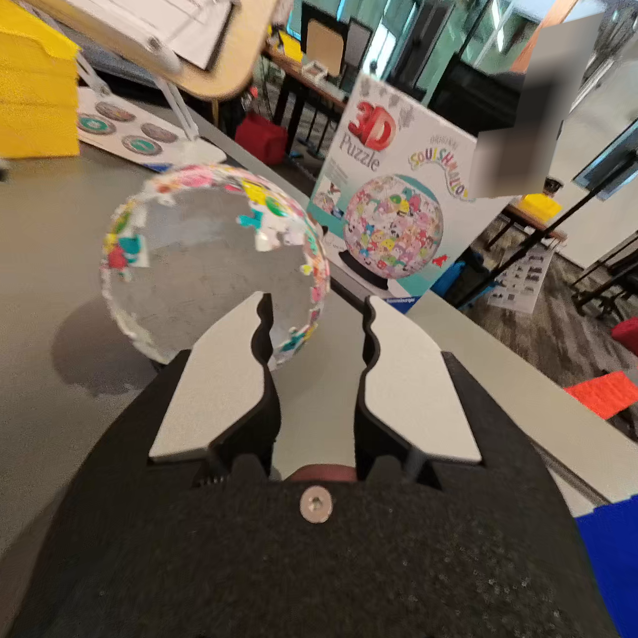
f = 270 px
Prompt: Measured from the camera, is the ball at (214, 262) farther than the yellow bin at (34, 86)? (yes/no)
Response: No.

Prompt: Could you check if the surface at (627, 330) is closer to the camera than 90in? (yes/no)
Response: No.

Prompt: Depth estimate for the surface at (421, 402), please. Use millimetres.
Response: ~73mm.

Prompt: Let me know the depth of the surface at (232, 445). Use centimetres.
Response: ~6.4cm.

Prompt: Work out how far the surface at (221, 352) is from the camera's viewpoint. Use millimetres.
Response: ~89mm.

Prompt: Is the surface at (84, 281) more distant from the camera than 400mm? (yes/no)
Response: No.

